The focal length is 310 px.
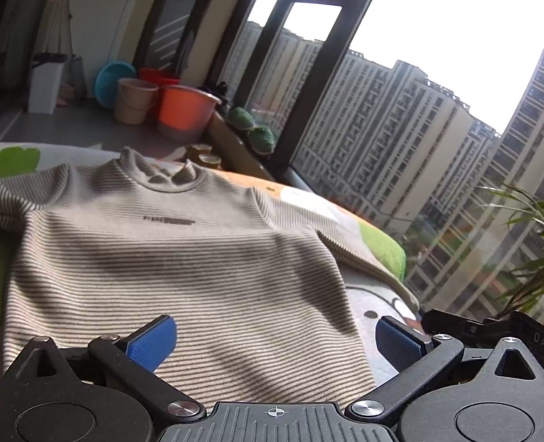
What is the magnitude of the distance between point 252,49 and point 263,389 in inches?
88.48

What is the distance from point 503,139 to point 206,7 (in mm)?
2186

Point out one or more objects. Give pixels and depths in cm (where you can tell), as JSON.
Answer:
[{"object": "white bin", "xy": [46, 83], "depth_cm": 142.5}, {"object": "brown-and-cream striped long-sleeve shirt", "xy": [174, 258], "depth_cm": 25.4}, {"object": "large window", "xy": [441, 132]}]

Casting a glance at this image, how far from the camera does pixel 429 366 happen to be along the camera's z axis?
0.071 meters

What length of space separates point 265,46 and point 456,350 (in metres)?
1.995

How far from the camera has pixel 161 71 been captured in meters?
2.000

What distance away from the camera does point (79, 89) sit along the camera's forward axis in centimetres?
174.6

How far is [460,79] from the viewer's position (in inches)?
33.98

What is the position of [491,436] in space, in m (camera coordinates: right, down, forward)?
(0.043, 0.042, 0.039)

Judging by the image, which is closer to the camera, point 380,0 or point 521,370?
point 521,370

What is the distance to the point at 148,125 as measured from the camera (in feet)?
5.702

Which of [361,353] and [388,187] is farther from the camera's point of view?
[388,187]

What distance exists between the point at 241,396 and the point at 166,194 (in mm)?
220

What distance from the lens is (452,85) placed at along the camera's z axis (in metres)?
0.887

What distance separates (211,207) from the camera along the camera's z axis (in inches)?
13.22

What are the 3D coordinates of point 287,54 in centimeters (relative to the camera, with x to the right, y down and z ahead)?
(8.3, -96.5, 162.7)

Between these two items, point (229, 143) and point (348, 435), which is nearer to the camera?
point (348, 435)

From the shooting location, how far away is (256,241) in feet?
0.990
